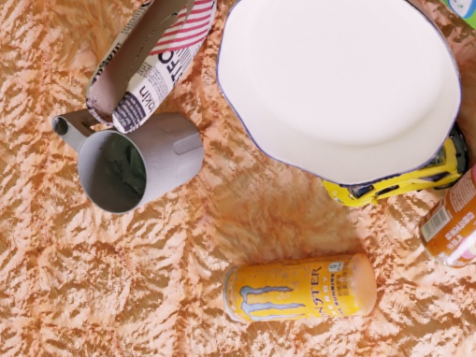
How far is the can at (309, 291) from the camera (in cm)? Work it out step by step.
Edge pixels: (223, 297), (375, 282)
Actual size ≈ 15.0 cm
Size in the image = √((375 − 223)² + (297 − 282)²) = 153 px
Focal length ≈ 860 px
Depth = focal length × actual size / size in the image = 860 × 15.0 / 153 = 84.3 cm
